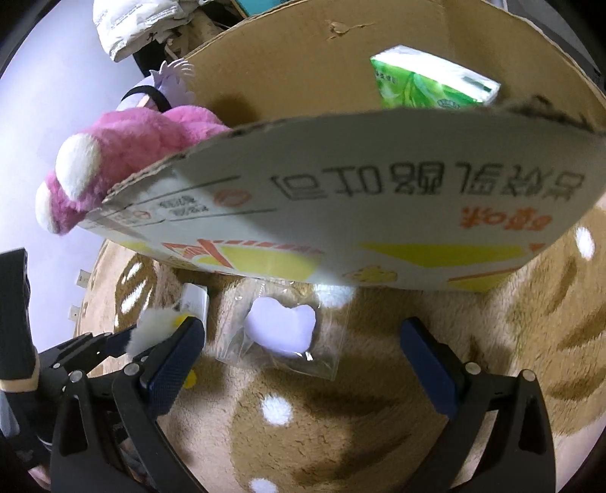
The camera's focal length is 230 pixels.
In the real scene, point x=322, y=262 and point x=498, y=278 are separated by 7 cm, point to point.
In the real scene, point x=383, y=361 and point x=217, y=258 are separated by 10 cm, point to point.
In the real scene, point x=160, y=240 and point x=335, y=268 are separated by 8 cm, point to point.
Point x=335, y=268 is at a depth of 9 cm.
